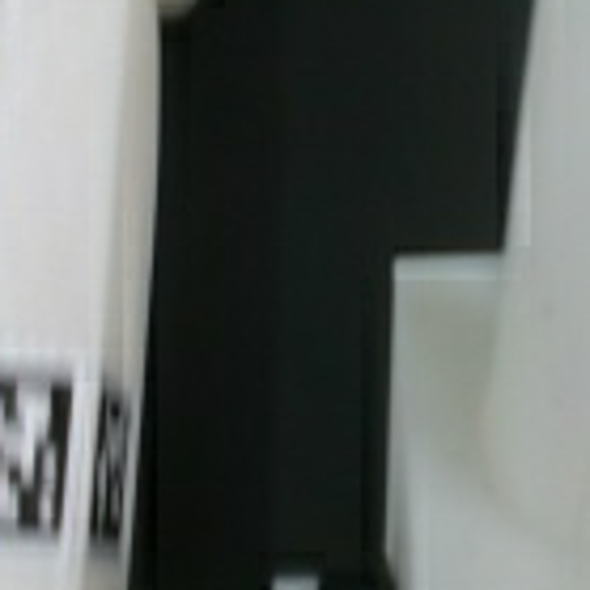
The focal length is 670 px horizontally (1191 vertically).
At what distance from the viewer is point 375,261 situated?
0.18 m

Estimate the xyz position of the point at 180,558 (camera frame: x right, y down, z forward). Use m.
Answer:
(-0.029, 0.038, 0.175)

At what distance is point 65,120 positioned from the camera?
16.2 cm

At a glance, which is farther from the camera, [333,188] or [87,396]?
[333,188]

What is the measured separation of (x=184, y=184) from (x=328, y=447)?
0.187ft

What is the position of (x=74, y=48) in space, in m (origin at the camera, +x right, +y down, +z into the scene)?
(-0.051, -0.033, 0.164)

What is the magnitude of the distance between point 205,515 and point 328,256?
5.0cm

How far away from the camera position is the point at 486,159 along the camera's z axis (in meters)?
0.18

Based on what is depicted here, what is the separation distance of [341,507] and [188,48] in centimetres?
8.4

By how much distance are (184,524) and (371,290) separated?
0.06 metres

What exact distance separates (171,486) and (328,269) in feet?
0.17

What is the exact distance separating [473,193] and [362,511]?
0.188 feet

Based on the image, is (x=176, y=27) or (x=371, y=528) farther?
(x=176, y=27)

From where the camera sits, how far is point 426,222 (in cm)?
18.1

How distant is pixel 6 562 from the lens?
14.9 cm

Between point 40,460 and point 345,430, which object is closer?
point 40,460

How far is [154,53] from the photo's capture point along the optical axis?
0.18 metres

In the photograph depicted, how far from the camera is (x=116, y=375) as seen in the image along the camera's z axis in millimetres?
163

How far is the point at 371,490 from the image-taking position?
0.17 m

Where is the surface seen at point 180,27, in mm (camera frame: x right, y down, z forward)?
(-32, -43, 194)

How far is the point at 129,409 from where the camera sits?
17.3 centimetres
